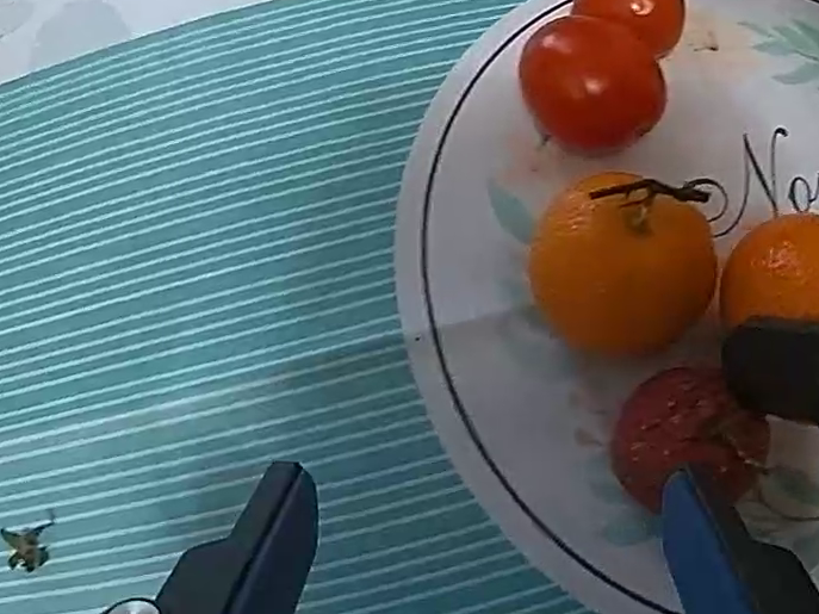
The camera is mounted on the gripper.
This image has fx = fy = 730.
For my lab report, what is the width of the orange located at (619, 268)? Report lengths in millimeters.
38 mm
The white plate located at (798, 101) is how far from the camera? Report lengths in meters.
0.197 m
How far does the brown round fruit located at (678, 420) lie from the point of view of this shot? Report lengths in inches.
5.4 in
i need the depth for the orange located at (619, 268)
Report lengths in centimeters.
14.1 cm
